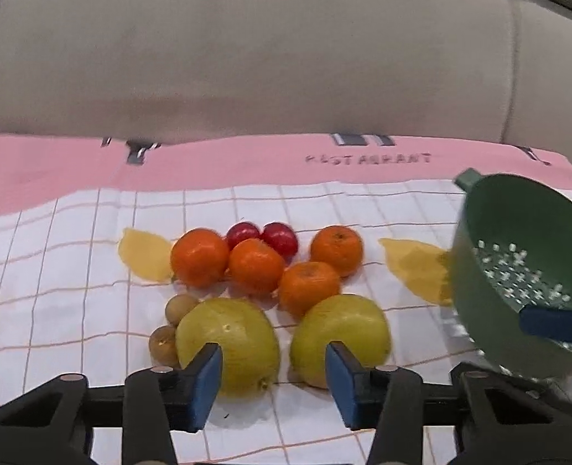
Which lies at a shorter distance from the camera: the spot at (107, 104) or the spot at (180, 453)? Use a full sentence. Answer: Between the spot at (107, 104) and the spot at (180, 453), the lens is nearest to the spot at (180, 453).
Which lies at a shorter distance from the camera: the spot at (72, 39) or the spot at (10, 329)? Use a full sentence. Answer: Between the spot at (72, 39) and the spot at (10, 329), the lens is nearest to the spot at (10, 329).
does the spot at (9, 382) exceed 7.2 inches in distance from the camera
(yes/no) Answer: Yes
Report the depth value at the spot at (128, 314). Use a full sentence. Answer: The z-distance from the camera to the spot at (128, 314) is 11.5 inches.
